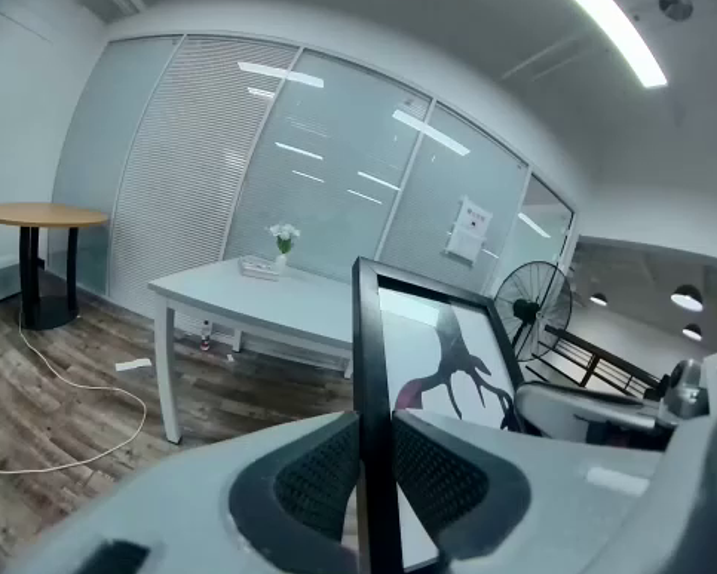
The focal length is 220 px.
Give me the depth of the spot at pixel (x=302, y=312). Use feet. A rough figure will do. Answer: 3 feet.
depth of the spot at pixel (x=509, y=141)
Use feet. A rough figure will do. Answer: 5 feet.
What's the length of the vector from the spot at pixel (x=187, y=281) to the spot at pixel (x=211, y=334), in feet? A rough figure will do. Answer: 4 feet.
